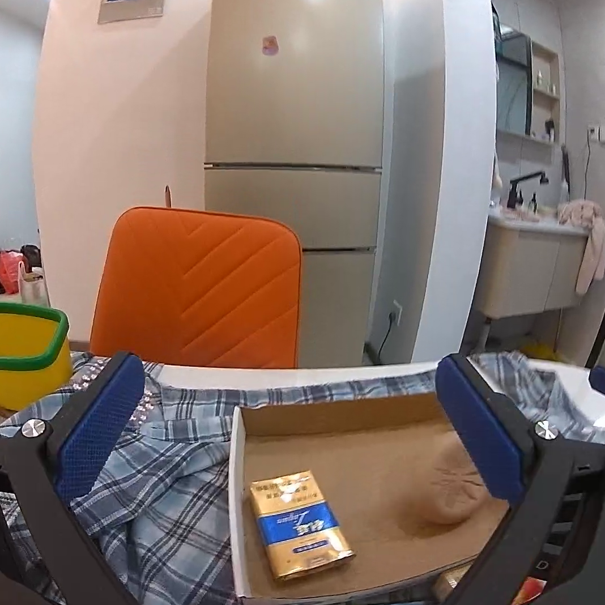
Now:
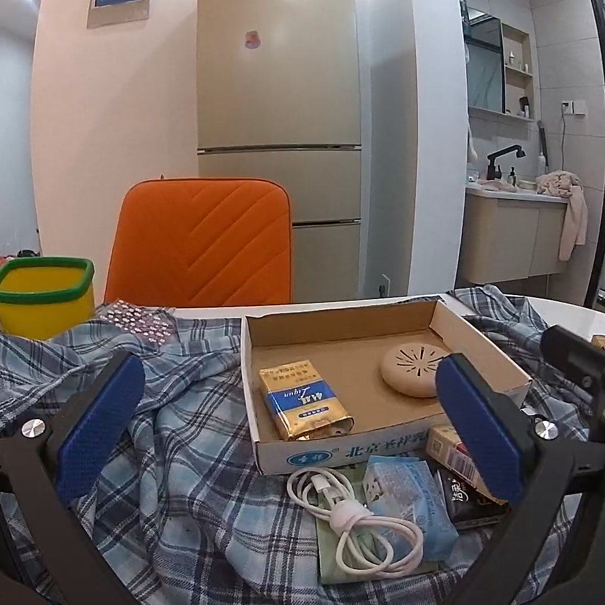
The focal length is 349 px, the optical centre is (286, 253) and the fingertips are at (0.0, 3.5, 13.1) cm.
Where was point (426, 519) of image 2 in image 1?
out of view
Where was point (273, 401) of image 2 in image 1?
[265, 528]
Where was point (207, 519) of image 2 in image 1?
out of view
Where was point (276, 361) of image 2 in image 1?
[272, 460]
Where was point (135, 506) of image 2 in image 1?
out of view
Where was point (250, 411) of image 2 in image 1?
[235, 539]
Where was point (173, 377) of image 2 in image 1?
[151, 478]
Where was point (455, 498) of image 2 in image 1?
out of view
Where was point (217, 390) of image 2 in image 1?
[202, 495]
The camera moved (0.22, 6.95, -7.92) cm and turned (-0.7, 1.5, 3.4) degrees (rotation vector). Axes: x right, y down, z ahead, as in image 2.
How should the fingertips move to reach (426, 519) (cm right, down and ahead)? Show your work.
Match in image 1: out of view, so can't triangulate
Depth by eye ≈ 13.8 cm
Right of the camera ≈ 7.7 cm
Down from the camera ≈ 14.6 cm
Offset = (right, down, depth) - fingertips = (7.7, 14.6, 13.8) - (0.0, 3.5, 13.1) = (7.7, 11.1, 0.7) cm
Would closing now pinch that exact spot? no
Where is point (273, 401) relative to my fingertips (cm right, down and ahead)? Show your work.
Match in image 1: (265, 528)
Lens distortion: too large to triangulate
Depth by eye ≈ 26.9 cm
Right of the camera ≈ -1.1 cm
Down from the camera ≈ 12.2 cm
Offset = (right, down, depth) - fingertips = (-1.1, 12.2, 26.9) - (0.0, 3.5, 13.1) = (-1.1, 8.7, 13.8) cm
Would closing now pinch that exact spot? no
